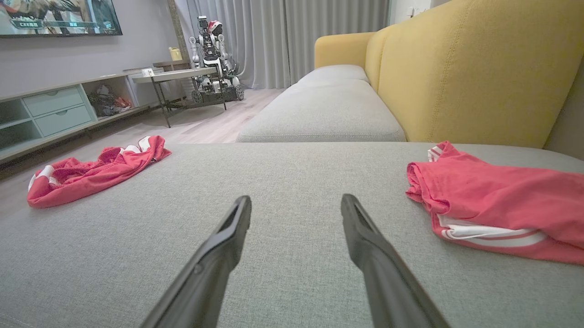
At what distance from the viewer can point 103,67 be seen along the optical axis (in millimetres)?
2328

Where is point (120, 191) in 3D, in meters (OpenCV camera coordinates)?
(-0.302, 0.048, 0.392)

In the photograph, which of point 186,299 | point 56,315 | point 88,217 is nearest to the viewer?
point 186,299

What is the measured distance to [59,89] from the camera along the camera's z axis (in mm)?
1736

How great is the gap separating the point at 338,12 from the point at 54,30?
3.29 m

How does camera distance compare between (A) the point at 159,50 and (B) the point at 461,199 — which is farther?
(A) the point at 159,50

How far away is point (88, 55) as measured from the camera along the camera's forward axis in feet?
7.14

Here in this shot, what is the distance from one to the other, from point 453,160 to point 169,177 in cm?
46.8

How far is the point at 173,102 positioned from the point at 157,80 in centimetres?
94.1

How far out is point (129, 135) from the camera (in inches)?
81.24

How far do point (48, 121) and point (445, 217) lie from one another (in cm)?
254.3

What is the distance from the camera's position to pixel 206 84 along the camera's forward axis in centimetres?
311.0

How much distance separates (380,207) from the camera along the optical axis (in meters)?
0.29

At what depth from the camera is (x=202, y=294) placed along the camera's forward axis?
2.51 inches

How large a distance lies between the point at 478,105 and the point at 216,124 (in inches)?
78.30

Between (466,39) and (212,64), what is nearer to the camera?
(466,39)

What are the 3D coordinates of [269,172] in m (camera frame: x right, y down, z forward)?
(-0.040, 0.016, 0.392)

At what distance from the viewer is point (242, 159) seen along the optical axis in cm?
45.6

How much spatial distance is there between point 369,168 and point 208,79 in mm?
3232

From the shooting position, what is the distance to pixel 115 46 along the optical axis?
2438mm

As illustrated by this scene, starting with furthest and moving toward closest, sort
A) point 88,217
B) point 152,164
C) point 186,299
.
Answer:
point 152,164
point 88,217
point 186,299

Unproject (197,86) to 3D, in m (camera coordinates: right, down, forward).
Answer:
(-1.293, -1.044, 3.067)

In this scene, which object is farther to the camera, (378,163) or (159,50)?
(159,50)
